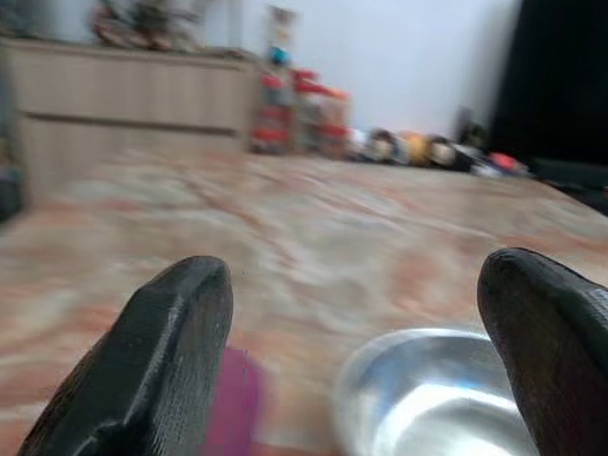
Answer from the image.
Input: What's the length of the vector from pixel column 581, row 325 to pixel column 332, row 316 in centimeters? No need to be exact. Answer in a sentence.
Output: The distance is about 36 centimeters.
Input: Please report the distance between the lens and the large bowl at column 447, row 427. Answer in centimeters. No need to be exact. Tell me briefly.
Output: Estimated at 30 centimeters.
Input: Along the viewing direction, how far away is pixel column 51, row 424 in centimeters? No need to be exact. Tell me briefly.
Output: About 6 centimeters from the camera.
